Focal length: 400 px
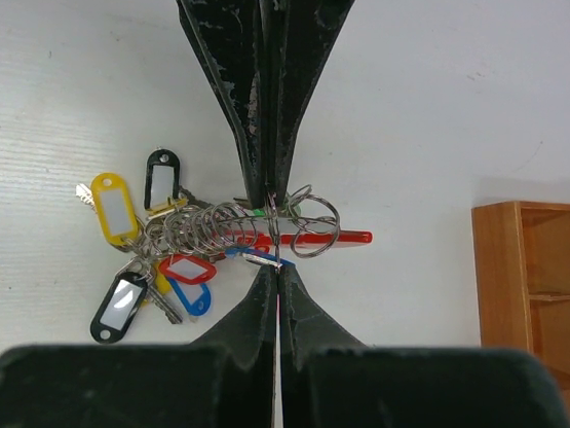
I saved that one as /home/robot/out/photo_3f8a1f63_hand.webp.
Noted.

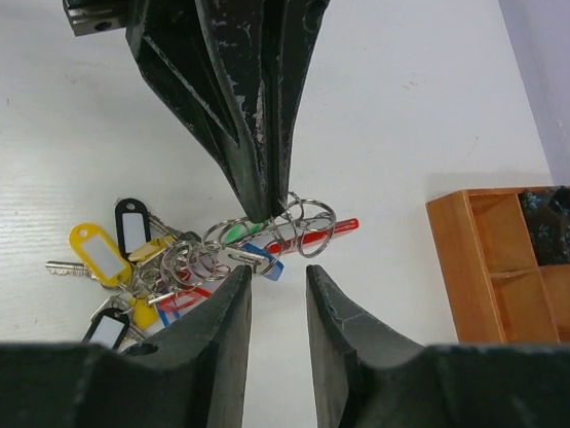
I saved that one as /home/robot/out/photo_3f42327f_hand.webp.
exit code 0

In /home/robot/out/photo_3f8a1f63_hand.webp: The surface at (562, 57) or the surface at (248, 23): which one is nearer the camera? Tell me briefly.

Closer: the surface at (248, 23)

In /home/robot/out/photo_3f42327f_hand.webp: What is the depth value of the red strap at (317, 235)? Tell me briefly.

Somewhere near 177 millimetres.

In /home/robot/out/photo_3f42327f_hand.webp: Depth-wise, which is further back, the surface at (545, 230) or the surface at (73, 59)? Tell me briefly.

The surface at (545, 230) is farther.

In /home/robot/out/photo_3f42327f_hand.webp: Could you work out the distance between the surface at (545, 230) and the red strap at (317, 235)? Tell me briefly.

Approximately 341 millimetres.

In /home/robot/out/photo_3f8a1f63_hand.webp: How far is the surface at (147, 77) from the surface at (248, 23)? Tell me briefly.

My estimate is 215 millimetres.

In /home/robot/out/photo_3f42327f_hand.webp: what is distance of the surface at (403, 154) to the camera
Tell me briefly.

Close to 433 millimetres.

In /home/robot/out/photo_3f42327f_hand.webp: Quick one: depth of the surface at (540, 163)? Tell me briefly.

It's 559 millimetres away.

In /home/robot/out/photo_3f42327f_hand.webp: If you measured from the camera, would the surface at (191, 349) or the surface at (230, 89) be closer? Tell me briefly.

The surface at (191, 349), by the look of it.

